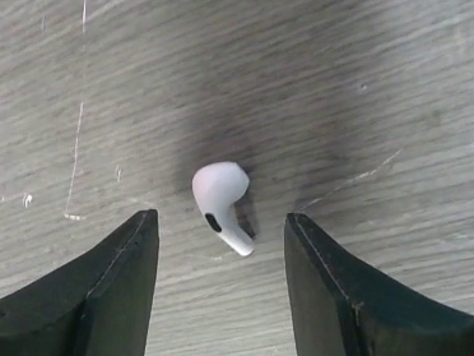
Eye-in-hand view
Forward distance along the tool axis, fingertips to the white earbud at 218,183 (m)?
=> About 0.007 m, forward only.
